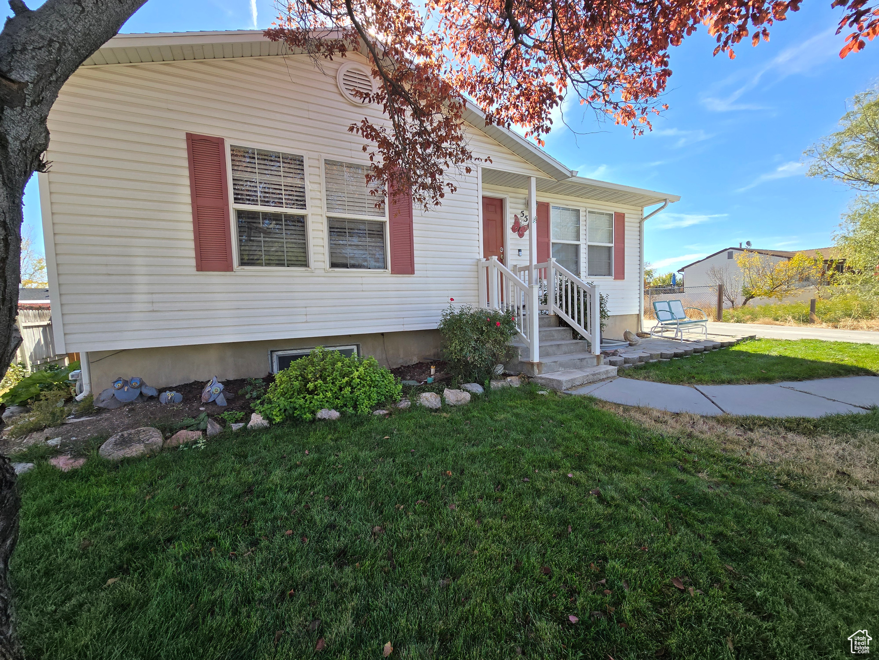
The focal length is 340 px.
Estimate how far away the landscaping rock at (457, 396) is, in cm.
401.6
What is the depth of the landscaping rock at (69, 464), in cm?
263.1
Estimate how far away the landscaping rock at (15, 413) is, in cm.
409.8
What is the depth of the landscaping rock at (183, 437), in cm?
301.0
